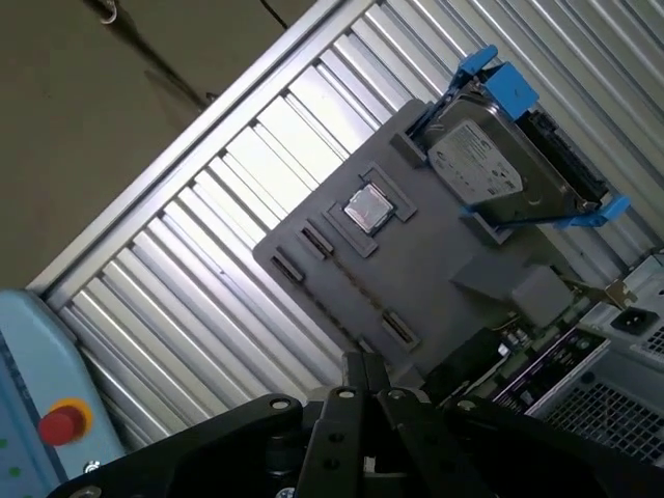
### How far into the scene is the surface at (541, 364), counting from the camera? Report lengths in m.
0.366 metres

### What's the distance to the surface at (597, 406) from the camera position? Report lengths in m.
0.292 metres

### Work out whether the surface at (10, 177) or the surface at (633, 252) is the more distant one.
the surface at (10, 177)

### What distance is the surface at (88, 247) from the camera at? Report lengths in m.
0.371 metres

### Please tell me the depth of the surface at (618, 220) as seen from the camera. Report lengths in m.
0.380 metres

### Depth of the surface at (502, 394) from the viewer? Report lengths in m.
0.373 metres

